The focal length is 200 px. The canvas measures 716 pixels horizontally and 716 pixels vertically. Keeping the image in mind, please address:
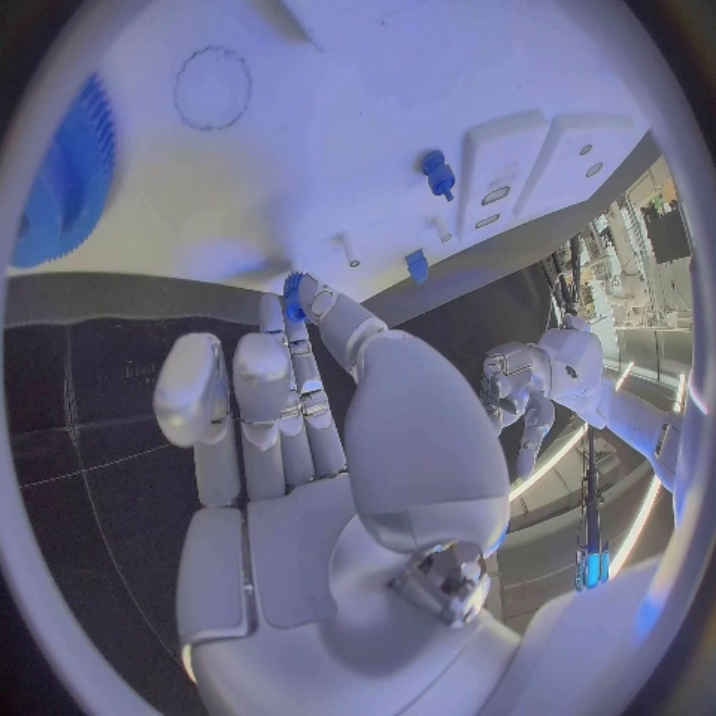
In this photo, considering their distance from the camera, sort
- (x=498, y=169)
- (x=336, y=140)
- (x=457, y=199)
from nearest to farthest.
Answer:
(x=336, y=140)
(x=498, y=169)
(x=457, y=199)

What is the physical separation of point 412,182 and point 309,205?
61mm

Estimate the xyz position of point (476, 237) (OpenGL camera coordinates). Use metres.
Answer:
(0.141, 0.108, -0.185)

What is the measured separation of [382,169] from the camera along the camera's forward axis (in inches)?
3.29

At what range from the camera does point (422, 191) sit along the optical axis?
0.107m

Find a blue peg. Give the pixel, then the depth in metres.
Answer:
(436, 170), 0.081 metres

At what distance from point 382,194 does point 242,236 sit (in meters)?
0.080

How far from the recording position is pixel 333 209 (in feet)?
0.330

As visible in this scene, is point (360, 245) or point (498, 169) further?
point (360, 245)

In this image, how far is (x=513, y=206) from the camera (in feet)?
0.438

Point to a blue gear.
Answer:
[67,170]

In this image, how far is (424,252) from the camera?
195 mm

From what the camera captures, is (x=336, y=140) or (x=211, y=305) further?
(x=211, y=305)

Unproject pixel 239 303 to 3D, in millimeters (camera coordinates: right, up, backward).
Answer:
(-94, 37, -153)

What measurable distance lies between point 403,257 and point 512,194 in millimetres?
115

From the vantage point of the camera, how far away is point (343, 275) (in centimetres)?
18.3

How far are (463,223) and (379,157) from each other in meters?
0.107

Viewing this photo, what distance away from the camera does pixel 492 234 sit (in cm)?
19.0

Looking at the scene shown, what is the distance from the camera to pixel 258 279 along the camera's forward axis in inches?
5.26
